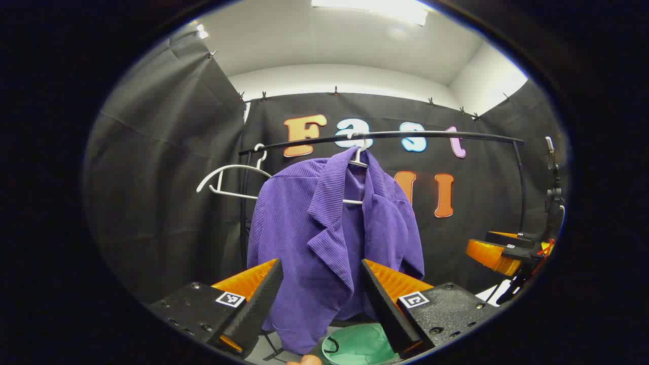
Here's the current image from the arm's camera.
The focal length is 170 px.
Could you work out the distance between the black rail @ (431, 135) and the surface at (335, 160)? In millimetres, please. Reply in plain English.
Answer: The direct distance between the black rail @ (431, 135) and the surface at (335, 160) works out to 244 millimeters.
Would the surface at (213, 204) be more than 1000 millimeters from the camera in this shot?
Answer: No
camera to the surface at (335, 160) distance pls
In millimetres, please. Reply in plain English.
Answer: In camera coordinates, the surface at (335, 160) has a depth of 313 millimeters.
